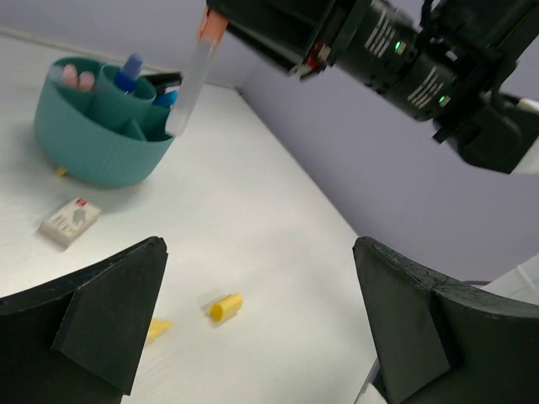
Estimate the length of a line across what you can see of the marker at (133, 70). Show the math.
Physical span ≈ 4.1 cm
Edges: (120, 88), (142, 59)
Span in the image = √((142 − 120)² + (88 − 59)²) = 36 px
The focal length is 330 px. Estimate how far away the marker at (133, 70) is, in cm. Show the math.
Depth = focal length × physical span / span in the image = 330 × 4.1 / 36 = 37.6 cm
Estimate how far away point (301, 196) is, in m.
0.748
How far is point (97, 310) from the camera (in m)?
0.091
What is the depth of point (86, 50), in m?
0.602
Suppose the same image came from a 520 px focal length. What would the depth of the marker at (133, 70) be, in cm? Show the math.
Depth = focal length × physical span / span in the image = 520 × 4.1 / 36 = 59.2 cm
